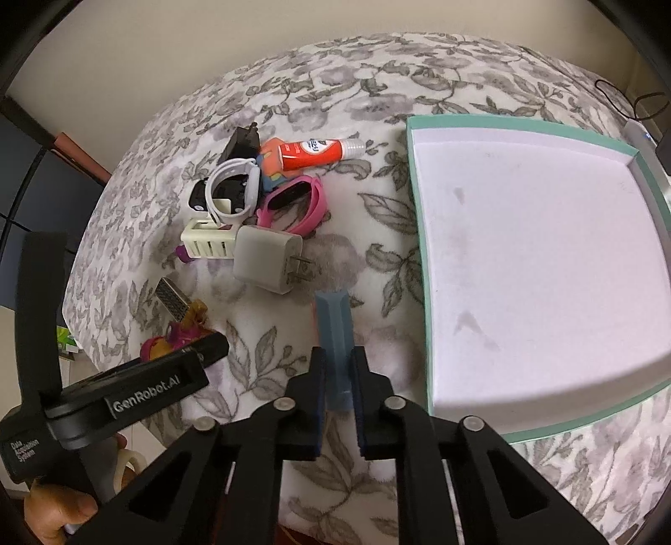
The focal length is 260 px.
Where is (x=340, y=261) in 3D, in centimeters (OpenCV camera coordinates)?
(0.5, -1.9, 18.5)

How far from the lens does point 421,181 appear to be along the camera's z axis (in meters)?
0.181

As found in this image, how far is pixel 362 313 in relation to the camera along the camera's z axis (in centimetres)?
17.0

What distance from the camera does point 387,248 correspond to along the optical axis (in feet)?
0.582

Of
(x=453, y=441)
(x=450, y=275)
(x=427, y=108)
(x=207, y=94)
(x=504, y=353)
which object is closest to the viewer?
(x=453, y=441)

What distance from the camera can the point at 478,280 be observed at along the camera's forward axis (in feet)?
0.488

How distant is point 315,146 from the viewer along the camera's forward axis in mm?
188

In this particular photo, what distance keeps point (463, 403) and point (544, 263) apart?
0.111 m

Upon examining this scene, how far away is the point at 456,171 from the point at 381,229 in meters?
0.082

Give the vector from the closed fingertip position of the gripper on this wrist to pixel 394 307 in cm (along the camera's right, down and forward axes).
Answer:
(3.8, -2.3, 3.5)

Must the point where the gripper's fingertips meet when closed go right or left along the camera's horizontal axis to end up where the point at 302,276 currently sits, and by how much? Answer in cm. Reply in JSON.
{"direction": "left", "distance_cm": 2.4}

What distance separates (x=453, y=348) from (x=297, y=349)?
0.342ft

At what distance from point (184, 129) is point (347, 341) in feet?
1.702

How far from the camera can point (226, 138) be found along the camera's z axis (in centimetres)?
29.4

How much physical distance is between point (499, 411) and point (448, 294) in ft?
0.274

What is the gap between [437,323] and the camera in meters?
0.150

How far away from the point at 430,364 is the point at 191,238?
0.197 metres

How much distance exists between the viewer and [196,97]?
437mm

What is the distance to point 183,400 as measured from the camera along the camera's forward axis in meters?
0.191

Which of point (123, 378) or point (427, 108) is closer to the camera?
point (123, 378)

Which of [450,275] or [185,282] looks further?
[185,282]

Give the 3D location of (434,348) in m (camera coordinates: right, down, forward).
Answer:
(0.061, 0.037, 0.147)

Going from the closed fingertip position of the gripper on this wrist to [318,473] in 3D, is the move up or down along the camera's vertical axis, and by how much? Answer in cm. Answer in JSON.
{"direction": "down", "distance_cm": 9.1}

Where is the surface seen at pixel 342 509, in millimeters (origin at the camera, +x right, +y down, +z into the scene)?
(5, 154, 130)

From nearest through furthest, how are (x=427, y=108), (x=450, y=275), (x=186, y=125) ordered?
1. (x=450, y=275)
2. (x=427, y=108)
3. (x=186, y=125)

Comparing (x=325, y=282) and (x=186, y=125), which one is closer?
(x=325, y=282)

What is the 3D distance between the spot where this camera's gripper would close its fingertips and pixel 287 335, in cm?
6.2
